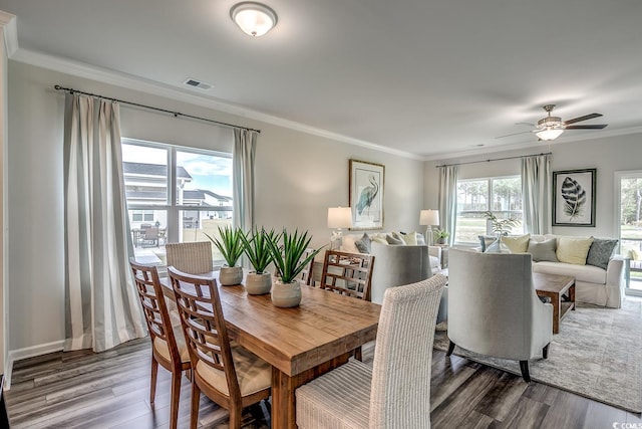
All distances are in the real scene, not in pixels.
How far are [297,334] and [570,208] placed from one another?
6110mm

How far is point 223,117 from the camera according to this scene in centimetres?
402

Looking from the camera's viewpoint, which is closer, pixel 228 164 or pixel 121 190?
pixel 121 190

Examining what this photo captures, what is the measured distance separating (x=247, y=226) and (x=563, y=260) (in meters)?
4.80

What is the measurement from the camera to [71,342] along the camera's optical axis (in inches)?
113

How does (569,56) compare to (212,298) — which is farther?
(569,56)

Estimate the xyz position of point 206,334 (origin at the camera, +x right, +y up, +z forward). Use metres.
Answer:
(-0.52, -0.54, 1.43)

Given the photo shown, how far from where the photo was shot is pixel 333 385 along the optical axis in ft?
4.74

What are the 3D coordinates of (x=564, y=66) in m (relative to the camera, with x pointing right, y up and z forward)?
(2.22, 1.34, 2.86)

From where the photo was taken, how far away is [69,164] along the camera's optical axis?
2854 mm

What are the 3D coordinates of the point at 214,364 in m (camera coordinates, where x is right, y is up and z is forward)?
(-0.50, -0.70, 1.48)

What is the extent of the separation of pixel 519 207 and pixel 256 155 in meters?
5.14

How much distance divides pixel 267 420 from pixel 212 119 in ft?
10.9

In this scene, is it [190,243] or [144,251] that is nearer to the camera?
[190,243]

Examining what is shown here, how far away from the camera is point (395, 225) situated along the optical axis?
6871 mm

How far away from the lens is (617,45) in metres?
2.49

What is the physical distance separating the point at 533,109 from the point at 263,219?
3.81 m

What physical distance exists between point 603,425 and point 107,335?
386 centimetres

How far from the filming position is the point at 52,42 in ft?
8.31

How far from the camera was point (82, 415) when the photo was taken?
2000 mm

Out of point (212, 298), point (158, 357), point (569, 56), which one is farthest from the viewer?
point (569, 56)

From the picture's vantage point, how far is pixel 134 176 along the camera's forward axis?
339 centimetres

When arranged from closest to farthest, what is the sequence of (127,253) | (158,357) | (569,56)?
1. (158,357)
2. (569,56)
3. (127,253)
